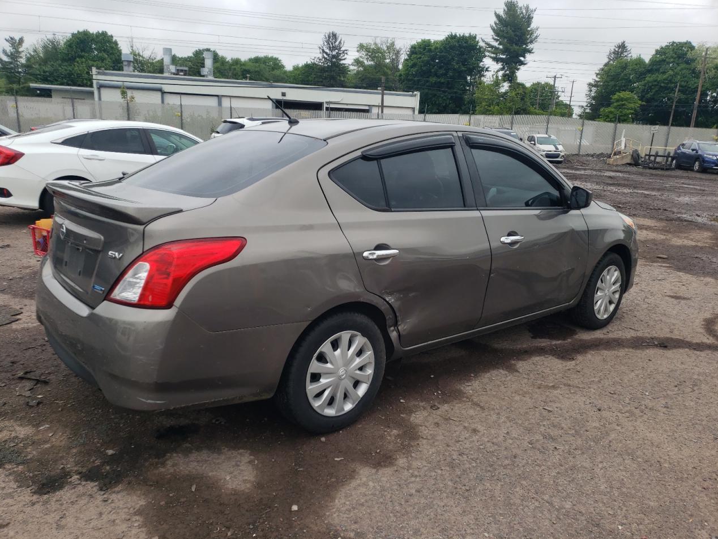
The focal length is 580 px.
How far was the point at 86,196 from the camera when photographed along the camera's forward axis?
2.88m

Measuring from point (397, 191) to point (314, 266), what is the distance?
2.68 feet

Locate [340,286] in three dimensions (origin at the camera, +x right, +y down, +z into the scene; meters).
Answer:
(-0.10, 0.09, 2.98)

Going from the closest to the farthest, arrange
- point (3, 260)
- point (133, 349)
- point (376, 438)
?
point (133, 349)
point (376, 438)
point (3, 260)

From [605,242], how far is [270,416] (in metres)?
3.11

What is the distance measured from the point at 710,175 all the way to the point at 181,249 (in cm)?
3109

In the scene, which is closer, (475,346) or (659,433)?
(659,433)

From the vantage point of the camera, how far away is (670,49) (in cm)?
7299

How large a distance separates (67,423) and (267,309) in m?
1.43

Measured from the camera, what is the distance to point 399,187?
343cm

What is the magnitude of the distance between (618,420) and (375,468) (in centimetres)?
160

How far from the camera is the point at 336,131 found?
11.4 feet

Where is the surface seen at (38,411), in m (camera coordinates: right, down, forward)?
(-1.85, 0.82, 3.31)

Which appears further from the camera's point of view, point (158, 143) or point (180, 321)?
point (158, 143)

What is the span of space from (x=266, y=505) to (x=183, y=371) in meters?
0.71

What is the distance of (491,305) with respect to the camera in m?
3.90

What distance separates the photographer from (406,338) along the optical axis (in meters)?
3.46

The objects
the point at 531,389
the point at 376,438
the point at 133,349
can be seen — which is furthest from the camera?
the point at 531,389

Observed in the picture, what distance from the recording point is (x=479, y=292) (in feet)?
12.4

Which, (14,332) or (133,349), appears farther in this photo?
(14,332)

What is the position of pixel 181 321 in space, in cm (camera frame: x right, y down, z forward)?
(-78, 23, 254)

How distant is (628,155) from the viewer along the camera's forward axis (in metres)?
33.7

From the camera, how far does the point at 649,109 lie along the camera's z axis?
240 feet
